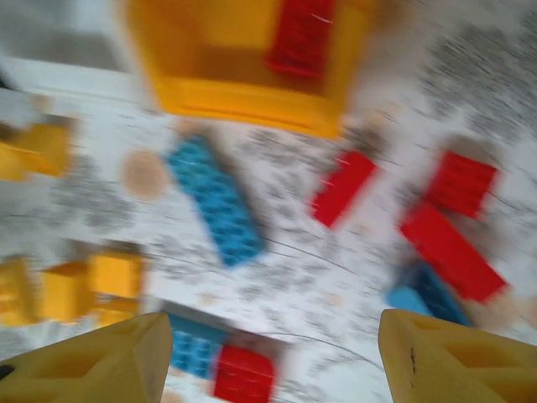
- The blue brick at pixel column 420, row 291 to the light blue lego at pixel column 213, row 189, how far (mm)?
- 149 millimetres
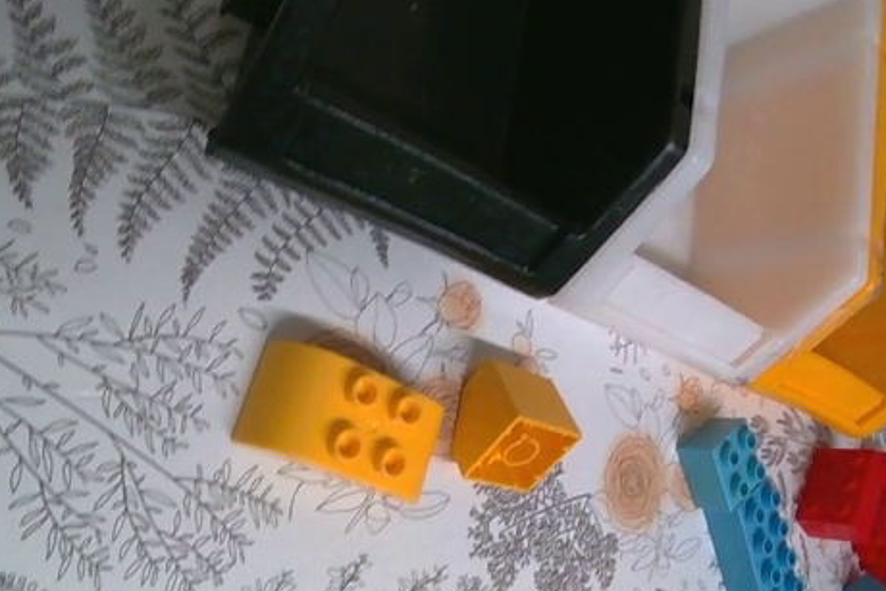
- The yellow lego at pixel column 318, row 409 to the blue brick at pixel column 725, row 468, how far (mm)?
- 202 millimetres
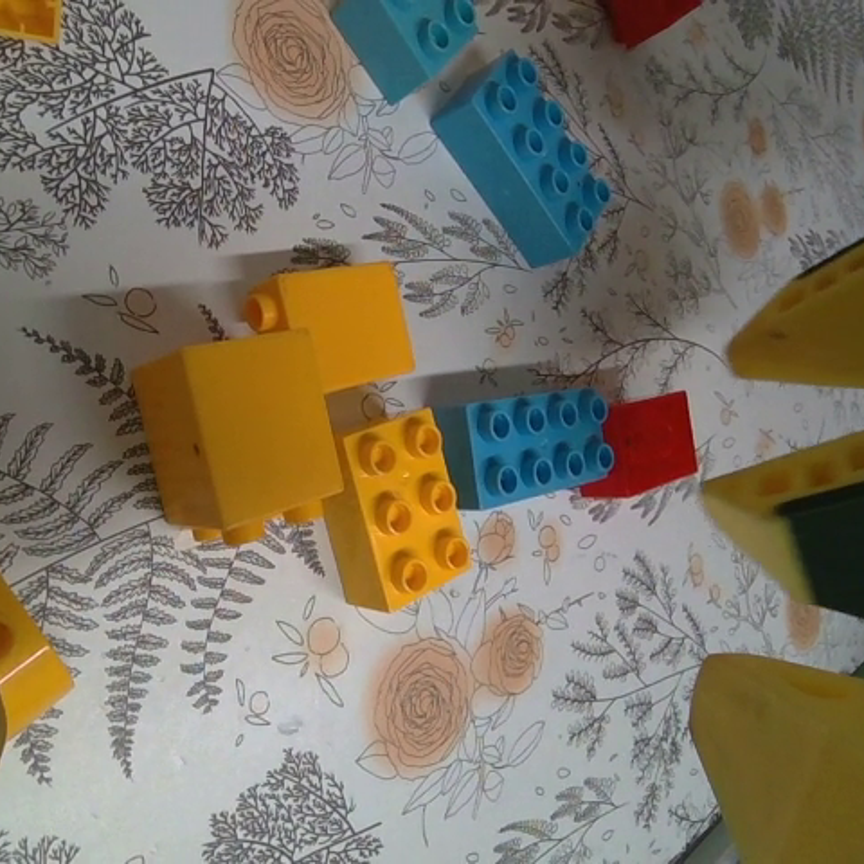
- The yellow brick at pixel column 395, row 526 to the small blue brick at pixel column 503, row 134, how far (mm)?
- 130 millimetres
